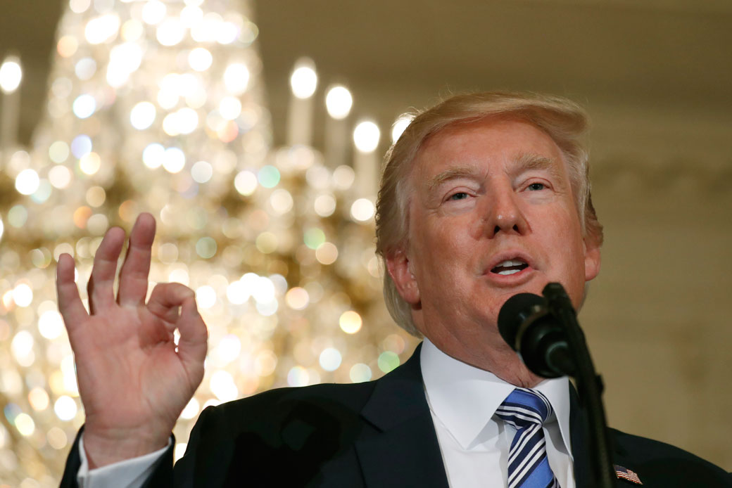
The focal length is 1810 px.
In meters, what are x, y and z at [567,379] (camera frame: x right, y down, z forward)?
(0.39, 0.26, 3.51)

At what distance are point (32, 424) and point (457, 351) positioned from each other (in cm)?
142

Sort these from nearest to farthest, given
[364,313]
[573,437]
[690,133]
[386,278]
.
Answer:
[573,437], [386,278], [364,313], [690,133]

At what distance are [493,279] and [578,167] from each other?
2.45 ft

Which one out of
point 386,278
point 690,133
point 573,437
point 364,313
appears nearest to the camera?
point 573,437

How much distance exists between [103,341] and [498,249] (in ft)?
3.15

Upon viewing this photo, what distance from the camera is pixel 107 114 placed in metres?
4.85

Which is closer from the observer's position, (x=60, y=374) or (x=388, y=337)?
(x=60, y=374)

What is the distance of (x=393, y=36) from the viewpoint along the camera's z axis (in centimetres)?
979

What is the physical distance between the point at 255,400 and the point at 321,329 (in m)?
1.98

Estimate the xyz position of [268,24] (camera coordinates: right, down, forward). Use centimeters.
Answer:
(-50, -114, 938)

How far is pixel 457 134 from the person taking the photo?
374 centimetres

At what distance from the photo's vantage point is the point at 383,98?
33.6ft

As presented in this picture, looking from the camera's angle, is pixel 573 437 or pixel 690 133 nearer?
pixel 573 437

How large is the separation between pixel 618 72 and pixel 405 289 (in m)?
6.81

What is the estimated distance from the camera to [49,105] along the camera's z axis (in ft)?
16.2

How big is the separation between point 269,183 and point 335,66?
4741mm

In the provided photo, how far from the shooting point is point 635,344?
10.7m

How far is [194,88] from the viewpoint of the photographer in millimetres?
4895

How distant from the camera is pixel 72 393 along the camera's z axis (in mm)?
4410

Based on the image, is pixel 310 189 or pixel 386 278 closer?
pixel 386 278

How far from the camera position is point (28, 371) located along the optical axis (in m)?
4.43

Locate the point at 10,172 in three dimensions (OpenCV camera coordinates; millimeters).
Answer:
(-979, -197, 4996)
